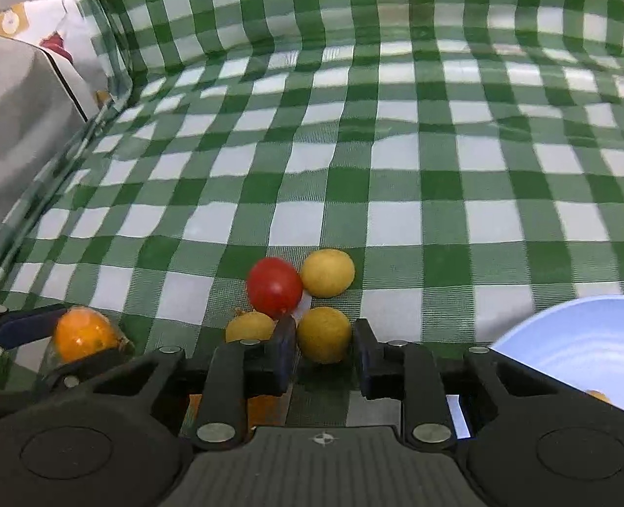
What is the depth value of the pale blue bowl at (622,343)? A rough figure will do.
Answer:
~133 mm.
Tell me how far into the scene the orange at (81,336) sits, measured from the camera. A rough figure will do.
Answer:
~169 mm.
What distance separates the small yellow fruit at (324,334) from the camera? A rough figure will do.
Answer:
~141 mm.
